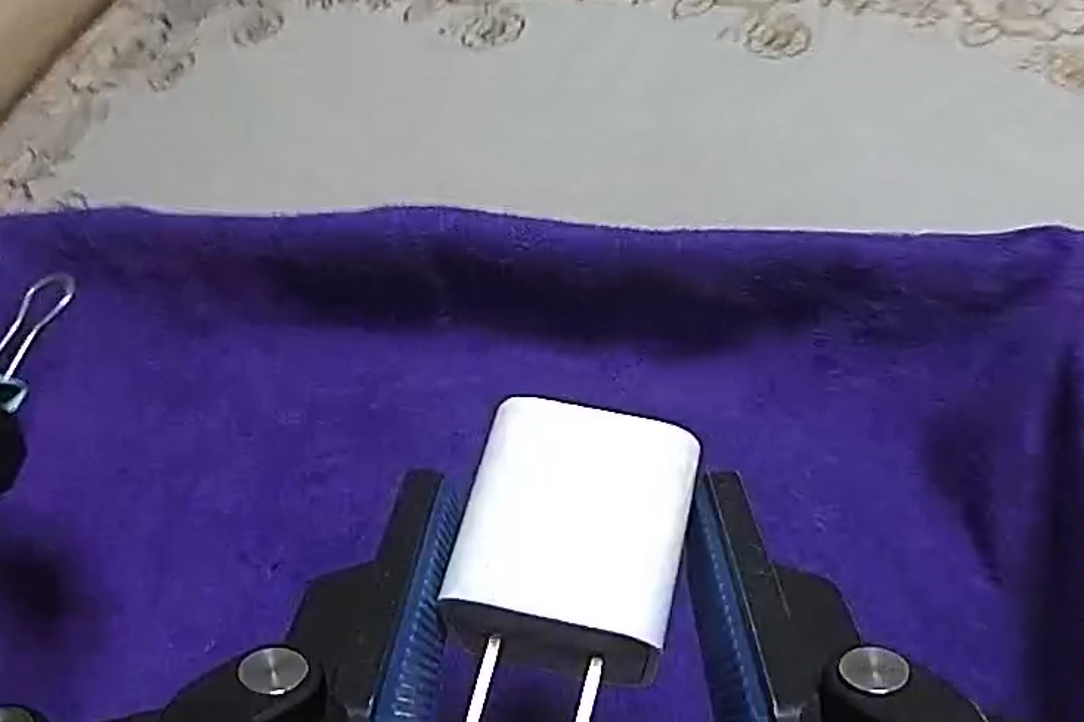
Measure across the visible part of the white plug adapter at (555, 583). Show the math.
True span: about 2.6 cm
Opposite edges: (449, 561), (670, 608)
Span in pixels = sqrt((670 - 449)^2 + (608 - 561)^2) = 226 px
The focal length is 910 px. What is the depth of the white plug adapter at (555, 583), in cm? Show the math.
Distance = focal length * true span / span in pixels = 910 * 2.6 / 226 = 10.5 cm
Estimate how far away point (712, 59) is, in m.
0.314
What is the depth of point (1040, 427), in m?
0.173
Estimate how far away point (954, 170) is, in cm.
26.3
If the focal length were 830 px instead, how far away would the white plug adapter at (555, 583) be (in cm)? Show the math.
Distance = focal length * true span / span in pixels = 830 * 2.6 / 226 = 9.5 cm
